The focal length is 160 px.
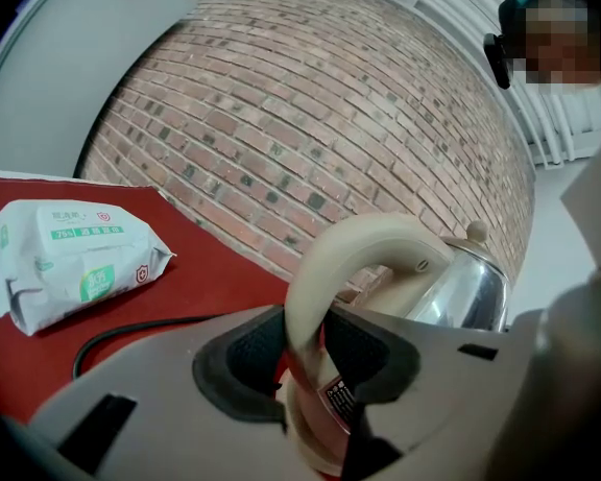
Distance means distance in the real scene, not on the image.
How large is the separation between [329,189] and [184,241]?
1.215 ft

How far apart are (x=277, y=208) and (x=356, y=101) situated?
41.8 cm

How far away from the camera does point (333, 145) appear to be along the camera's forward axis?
38.9cm

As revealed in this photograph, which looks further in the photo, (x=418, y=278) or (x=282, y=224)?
(x=282, y=224)

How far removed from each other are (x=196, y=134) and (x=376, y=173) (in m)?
0.546

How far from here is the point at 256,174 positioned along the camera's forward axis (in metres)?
0.389

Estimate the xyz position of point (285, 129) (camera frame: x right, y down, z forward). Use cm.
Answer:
(-4.2, -30.5, 37.3)

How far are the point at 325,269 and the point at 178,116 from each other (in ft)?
2.035

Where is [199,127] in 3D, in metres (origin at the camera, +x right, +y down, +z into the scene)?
(-0.300, -0.330, 0.351)

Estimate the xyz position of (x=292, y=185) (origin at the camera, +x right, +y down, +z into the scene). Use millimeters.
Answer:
(-21, -147, 401)

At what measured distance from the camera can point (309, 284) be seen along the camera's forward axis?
94 mm

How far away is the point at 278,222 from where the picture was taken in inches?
16.31

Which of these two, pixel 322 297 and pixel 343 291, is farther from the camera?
pixel 343 291

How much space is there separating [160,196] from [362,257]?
0.530m

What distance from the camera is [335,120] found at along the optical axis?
0.376 metres

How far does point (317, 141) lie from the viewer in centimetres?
38.5

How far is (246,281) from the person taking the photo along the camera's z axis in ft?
1.023

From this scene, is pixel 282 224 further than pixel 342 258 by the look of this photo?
Yes

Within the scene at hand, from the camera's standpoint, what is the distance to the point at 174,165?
364 millimetres

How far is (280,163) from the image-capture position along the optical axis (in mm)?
389

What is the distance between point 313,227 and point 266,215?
5.15 inches
